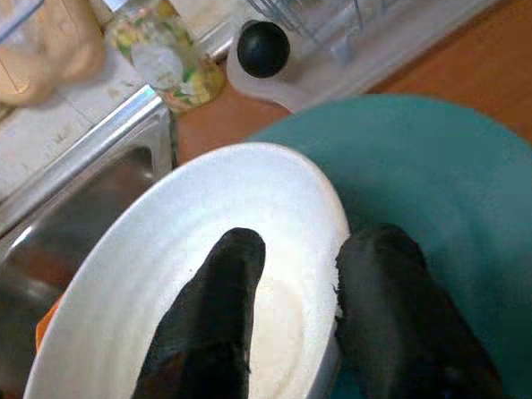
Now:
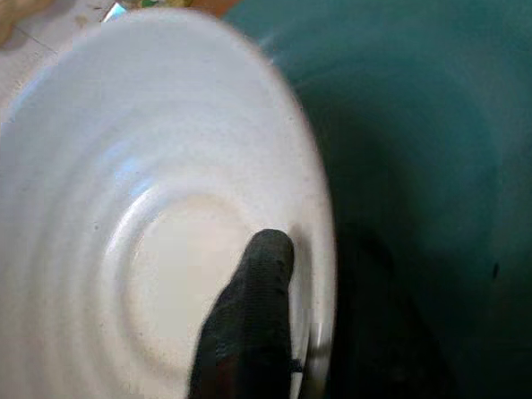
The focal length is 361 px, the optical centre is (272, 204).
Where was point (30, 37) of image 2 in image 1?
[66, 101]
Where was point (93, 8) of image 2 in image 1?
[126, 85]
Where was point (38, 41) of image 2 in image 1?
[72, 105]
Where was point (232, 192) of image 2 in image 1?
hidden
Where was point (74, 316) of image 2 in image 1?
[94, 382]
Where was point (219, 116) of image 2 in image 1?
hidden
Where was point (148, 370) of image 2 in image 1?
out of view
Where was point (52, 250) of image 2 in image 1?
[84, 319]
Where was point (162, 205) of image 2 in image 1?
hidden
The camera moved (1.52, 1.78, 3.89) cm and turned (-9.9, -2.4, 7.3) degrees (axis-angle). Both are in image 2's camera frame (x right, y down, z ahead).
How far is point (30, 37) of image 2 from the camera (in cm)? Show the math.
Same point in image 1: (66, 101)
Lens distortion: small
Corrected for the turn = (66, 101) rotated by (9.9, 2.4, -7.3) degrees = (58, 61)
Shift in x = 58 - 30 = 28 px
Pixels from centre = 58 - 272 = -214 px
Depth = (focal length * move right - pixels from centre * move ahead) / shift = (361 * 1.52 - (-214) * 3.89) / 28 = (548.72 - (-832.46)) / 28 = 1381.18 / 28 = 49.3 cm
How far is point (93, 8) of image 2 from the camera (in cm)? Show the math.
Same point in image 1: (126, 85)
Lens distortion: small
Corrected for the turn = (126, 85) rotated by (9.9, 2.4, -7.3) degrees = (115, 34)
Shift in y = 34 - 8 = 26 px
Pixels from centre = 34 - 204 = -170 px
Depth = (focal length * move down - pixels from centre * move ahead) / shift = (361 * 1.78 - (-170) * 3.89) / 26 = (642.58 - (-661.3)) / 26 = 1303.88 / 26 = 50.1 cm
